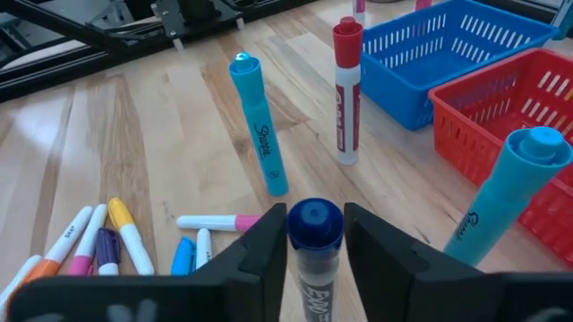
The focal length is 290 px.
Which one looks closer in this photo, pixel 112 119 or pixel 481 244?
pixel 481 244

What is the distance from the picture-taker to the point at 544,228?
0.578 ft

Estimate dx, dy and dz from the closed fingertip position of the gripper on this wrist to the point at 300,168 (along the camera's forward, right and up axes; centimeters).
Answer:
(15.0, 0.1, 1.3)

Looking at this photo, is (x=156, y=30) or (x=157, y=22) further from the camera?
(x=157, y=22)

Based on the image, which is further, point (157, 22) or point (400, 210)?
point (157, 22)

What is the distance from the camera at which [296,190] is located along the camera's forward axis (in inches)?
9.61

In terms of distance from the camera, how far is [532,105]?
24.5 centimetres

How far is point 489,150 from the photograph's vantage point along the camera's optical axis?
183 mm

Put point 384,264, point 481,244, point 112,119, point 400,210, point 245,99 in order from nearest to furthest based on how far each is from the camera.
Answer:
point 384,264 → point 481,244 → point 245,99 → point 400,210 → point 112,119

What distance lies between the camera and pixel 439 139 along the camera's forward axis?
232 mm

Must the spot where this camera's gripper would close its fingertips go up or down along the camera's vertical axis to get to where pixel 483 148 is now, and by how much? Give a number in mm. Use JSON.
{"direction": "up", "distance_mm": 27}

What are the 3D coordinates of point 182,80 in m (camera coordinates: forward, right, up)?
(0.396, -0.144, 0.112)

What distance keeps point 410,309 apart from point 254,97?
0.139 meters

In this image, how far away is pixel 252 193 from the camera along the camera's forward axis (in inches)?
9.75

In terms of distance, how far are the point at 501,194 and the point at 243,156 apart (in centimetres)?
21.1

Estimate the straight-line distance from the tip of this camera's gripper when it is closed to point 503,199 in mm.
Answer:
73

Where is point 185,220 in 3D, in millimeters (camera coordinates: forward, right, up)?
(229, -80, -46)

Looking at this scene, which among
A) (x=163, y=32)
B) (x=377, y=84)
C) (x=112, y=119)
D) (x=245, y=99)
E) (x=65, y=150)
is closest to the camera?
(x=245, y=99)

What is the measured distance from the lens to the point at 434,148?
24.5 cm

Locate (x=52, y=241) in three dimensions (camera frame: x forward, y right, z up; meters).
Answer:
(0.243, -0.199, -0.068)

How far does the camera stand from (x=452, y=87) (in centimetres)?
21.7

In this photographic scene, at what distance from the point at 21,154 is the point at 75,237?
0.183m

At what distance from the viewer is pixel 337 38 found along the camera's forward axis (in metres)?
0.174

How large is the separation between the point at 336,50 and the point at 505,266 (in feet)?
0.568

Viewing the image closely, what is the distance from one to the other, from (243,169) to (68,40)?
49.9 cm

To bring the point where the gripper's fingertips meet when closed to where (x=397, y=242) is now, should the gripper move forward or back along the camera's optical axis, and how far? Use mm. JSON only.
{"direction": "back", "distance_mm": 37}

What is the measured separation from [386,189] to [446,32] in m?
0.222
